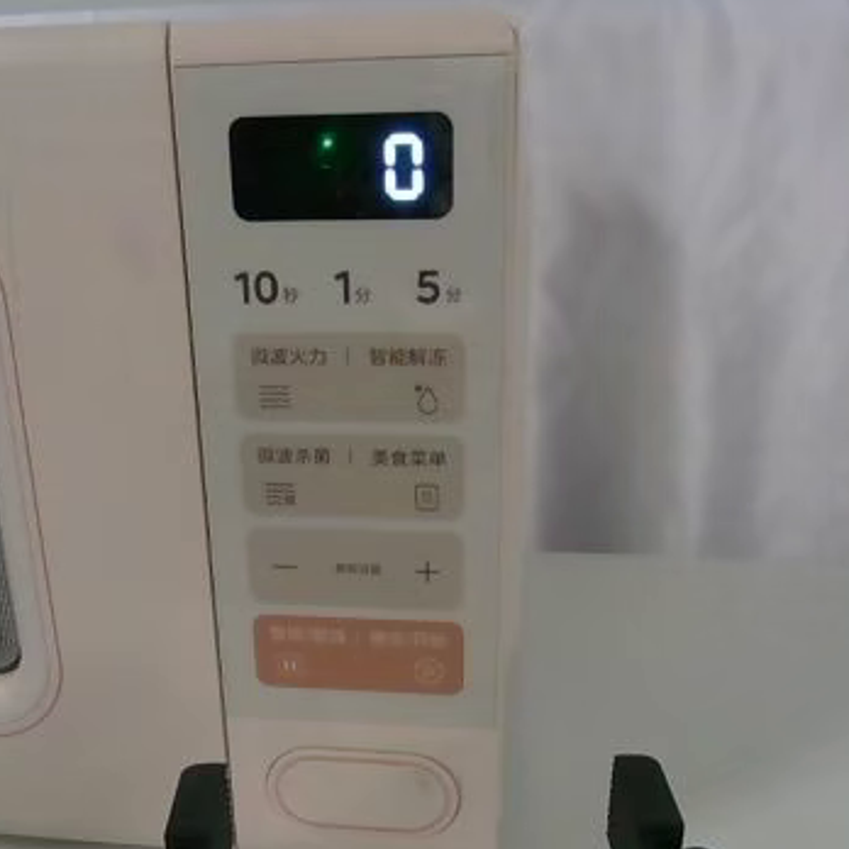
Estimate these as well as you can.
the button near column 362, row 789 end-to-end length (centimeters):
5.6
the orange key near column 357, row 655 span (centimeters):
5.8
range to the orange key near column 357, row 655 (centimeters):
26.7
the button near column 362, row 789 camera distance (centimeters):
28.3
